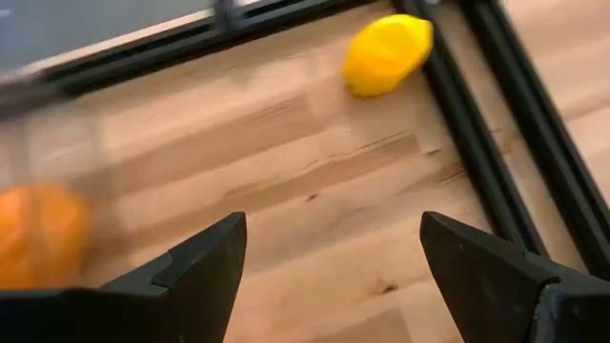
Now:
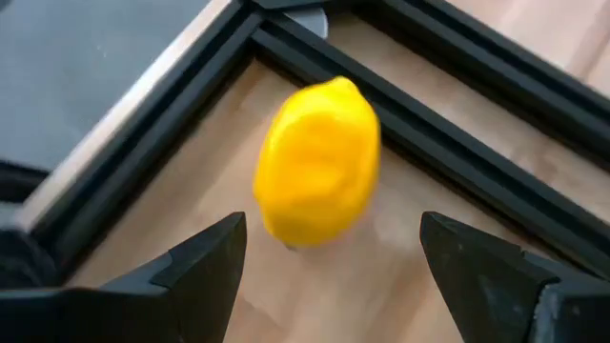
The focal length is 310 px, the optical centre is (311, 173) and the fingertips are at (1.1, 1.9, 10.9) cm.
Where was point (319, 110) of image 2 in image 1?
[401, 20]
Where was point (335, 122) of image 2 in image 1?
[404, 30]
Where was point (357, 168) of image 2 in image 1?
[404, 58]
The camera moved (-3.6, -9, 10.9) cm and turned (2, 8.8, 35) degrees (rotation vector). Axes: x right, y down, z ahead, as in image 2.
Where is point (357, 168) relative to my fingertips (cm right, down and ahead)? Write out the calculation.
Same point in image 1: (404, 58)
Lens distortion: small
With the camera's turn undone = (404, 58) rotated by (-2, -8.8, -35) degrees = (280, 54)
Disparity in y = 54 - 168 = -114 px
Pixels from centre = 54 - 173 = -119 px
Depth = (focal length · move down - pixels from centre · move ahead) / disparity = (310 · (-9) - (-119) · 10.9) / (-114) = (-2790 - (-1297.1)) / (-114) = -1492.9 / (-114) = 13.1 cm
Right of the camera = (x - centre x) · depth / focal length = (357 - 311) · 13.1 / 310 = 1.9 cm
Down from the camera = (y - centre y) · depth / focal length = (168 - 173) · 13.1 / 310 = -0.2 cm
Offset = (right, down, depth) - fingertips = (1.9, -0.2, 13.1) - (1.1, 1.9, 10.9) = (0.8, -2.1, 2.2) cm
Would the fingertips close on that exact spot? no
